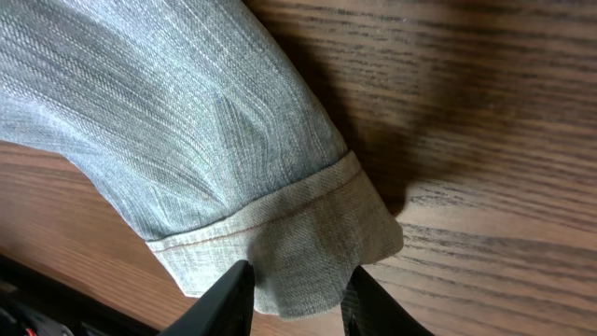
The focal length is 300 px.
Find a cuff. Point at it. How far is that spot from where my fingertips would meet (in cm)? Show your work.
Where the fingertips would meet: pixel (295, 278), depth ~ 9.5 cm
Cuff: pixel (318, 229), depth ~ 9.6 cm
Ahead = object depth - fingertip depth = 9.6 - 9.5 = 0.1 cm
Right of the fingertips ~ 0.7 cm
Down from the fingertips ~ -1.5 cm
Straight-line distance = sqrt(ahead**2 + right**2 + down**2) = sqrt(0.1**2 + 0.7**2 + (-1.5)**2) = 1.7 cm
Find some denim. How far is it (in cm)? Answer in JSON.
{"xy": [154, 89], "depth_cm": 10.5}
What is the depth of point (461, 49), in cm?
8.1
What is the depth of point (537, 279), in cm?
10.5
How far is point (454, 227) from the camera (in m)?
0.107
